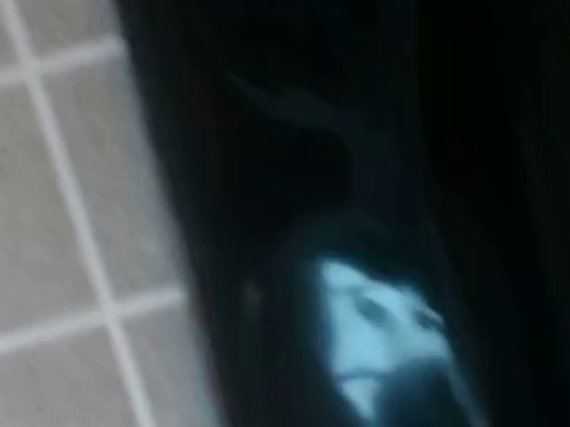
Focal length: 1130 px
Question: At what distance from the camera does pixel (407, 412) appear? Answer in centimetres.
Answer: 19.6

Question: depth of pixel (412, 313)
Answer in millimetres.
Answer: 194

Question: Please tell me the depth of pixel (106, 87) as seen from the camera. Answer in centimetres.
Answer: 21.8

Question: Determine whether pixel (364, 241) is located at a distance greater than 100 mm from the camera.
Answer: Yes

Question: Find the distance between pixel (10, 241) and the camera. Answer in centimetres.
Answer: 22.0

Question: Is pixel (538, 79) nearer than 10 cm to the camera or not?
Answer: No

